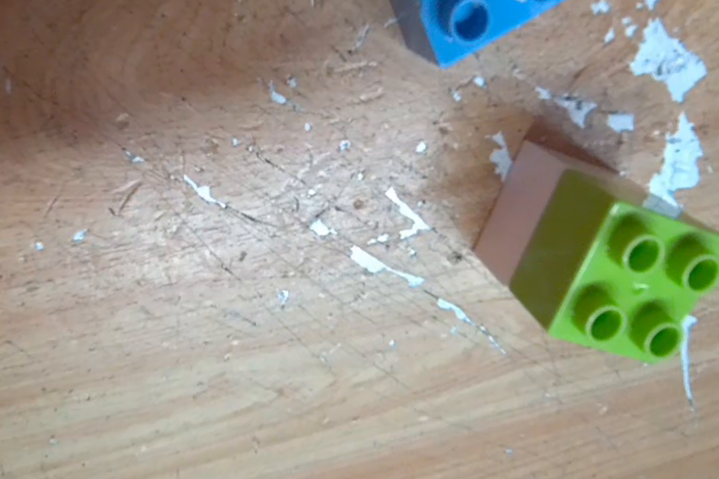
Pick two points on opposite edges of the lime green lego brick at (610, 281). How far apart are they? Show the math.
True span ≈ 3.0 cm
Edge pixels: (577, 341), (650, 210)
Span in the image = √((650 - 577)² + (341 - 210)²) = 150 px
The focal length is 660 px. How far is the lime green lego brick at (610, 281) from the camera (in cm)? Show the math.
Depth = focal length × true span / span in the image = 660 × 3.0 / 150 = 13.2 cm
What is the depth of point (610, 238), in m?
0.139
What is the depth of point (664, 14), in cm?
16.4
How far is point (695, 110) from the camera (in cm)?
17.5
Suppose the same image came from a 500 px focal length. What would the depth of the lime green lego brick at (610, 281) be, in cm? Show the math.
Depth = focal length × true span / span in the image = 500 × 3.0 / 150 = 10.0 cm
